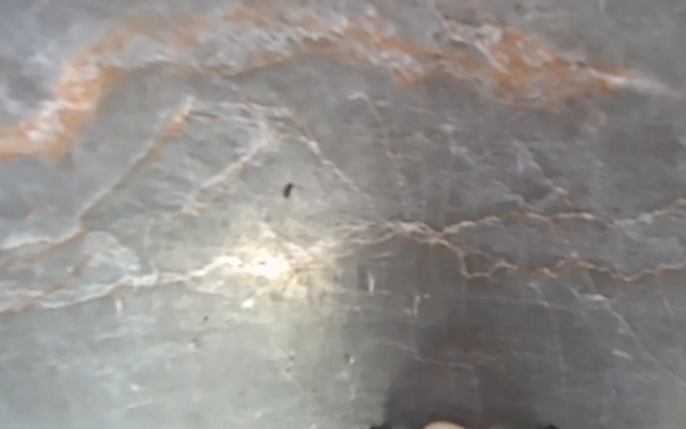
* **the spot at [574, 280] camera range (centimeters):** 8.1
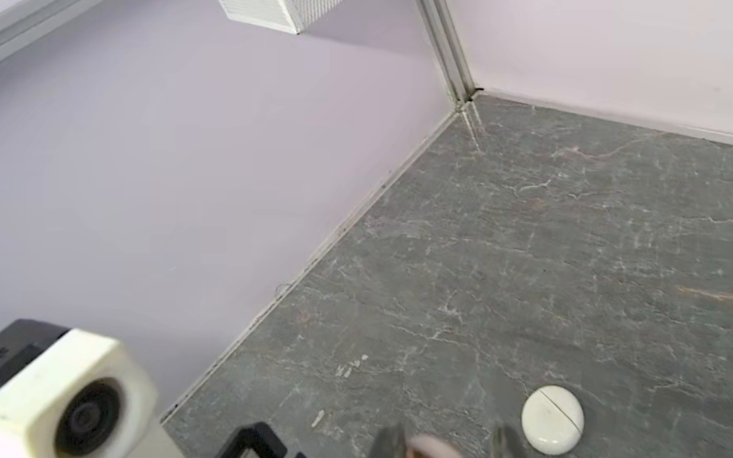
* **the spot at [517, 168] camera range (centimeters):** 68.0
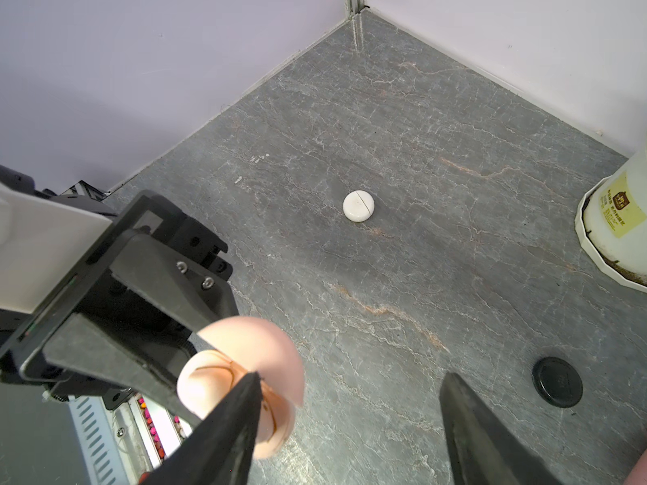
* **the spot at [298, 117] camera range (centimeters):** 54.5
